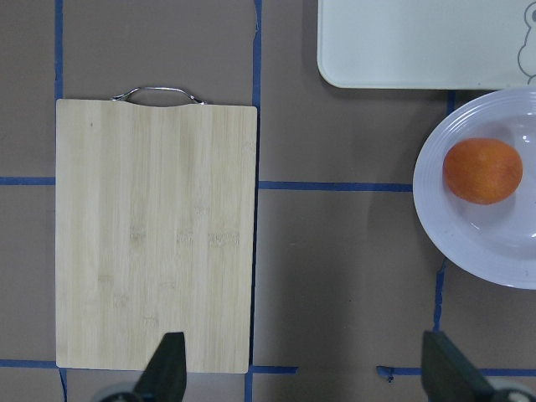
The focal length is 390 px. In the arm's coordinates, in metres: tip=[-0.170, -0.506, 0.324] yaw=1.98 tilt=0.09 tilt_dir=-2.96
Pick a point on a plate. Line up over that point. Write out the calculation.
Plate: at (488, 240)
Spot straight below the gripper: (277, 241)
Error right in the image ≈ 0.265 m
Error up in the image ≈ -0.005 m
Image right, in the arm's axes = (cos(yaw), sin(yaw)) = (cos(1.98), sin(1.98)) = (-0.398, 0.917)
Image up, in the arm's axes = (-sin(yaw), cos(yaw)) = (-0.917, -0.398)
Move = error right × image right + error up × image up = 0.265 × (-0.398, 0.917) + (-0.005) × (-0.917, -0.398) = (-0.101, 0.245) m
Goal = tip + move = (-0.170, -0.506) + (-0.101, 0.245) = (-0.271, -0.261) m
Length of the move = √((-0.101)² + 0.245²) = 0.265 m
Lined up before the move (within 0.02 m)? 0.265 ≥ 0.02, so no
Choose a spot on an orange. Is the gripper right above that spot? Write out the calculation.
Orange: at (482, 167)
Spot straight below the gripper: (277, 241)
Error right in the image ≈ 0.228 m
Error up in the image ≈ 0.084 m
Image right, in the arm's axes = (cos(yaw), sin(yaw)) = (cos(1.98), sin(1.98)) = (-0.398, 0.917)
Image up, in the arm's axes = (-sin(yaw), cos(yaw)) = (-0.917, -0.398)
Move = error right × image right + error up × image up = 0.228 × (-0.398, 0.917) + 0.084 × (-0.917, -0.398) = (-0.168, 0.176) m
Goal = tip + move = (-0.170, -0.506) + (-0.168, 0.176) = (-0.338, -0.330) m
Length of the move = √((-0.168)² + 0.176²) = 0.243 m
Lined up (within 0.02 m)? 0.243 ≥ 0.02, so no
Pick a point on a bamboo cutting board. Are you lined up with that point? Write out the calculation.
Bamboo cutting board: at (155, 182)
Spot straight below the gripper: (277, 241)
Error right in the image ≈ -0.146 m
Error up in the image ≈ 0.076 m
Image right, in the arm's axes = (cos(yaw), sin(yaw)) = (cos(1.98), sin(1.98)) = (-0.398, 0.917)
Image up, in the arm's axes = (-sin(yaw), cos(yaw)) = (-0.917, -0.398)
Move = error right × image right + error up × image up = -0.146 × (-0.398, 0.917) + 0.076 × (-0.917, -0.398) = (-0.012, -0.164) m
Goal = tip + move = (-0.170, -0.506) + (-0.012, -0.164) = (-0.182, -0.670) m
Length of the move = √((-0.012)² + (-0.164)²) = 0.164 m
Lined up (within 0.02 m)? 0.164 ≥ 0.02, so no
